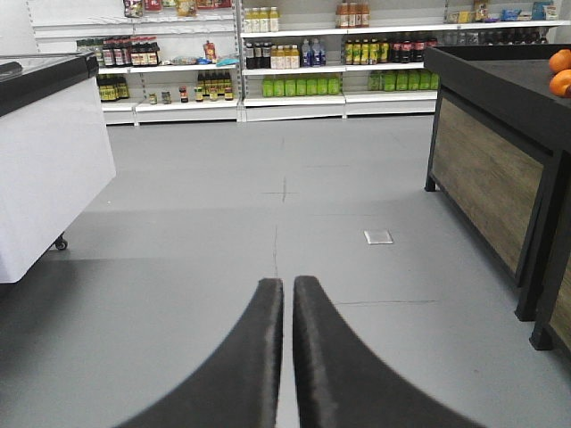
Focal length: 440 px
Input: Tell me the distance from the viewpoint to the surface at (235, 283).
Output: 1.74 m
Input: What's the distance from my viewpoint to the surface at (101, 232)?
Output: 2.17 m
Input: Estimate the true distance between the surface at (235, 283) and the surface at (128, 26).
Output: 3.17 m
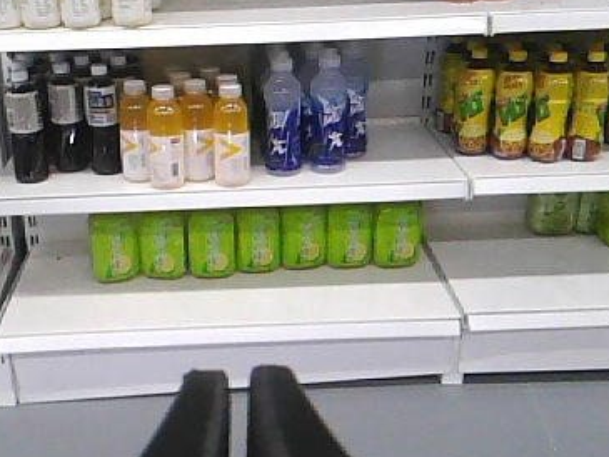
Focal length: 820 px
Input: Tell me the distance from the viewpoint to the surface at (242, 241).
Output: 1.70 m
Input: What's the distance from my viewpoint to the surface at (544, 411)?
Output: 1.62 m
Input: Estimate the true distance between the surface at (84, 439) and the surface at (377, 5).
Output: 0.97 m
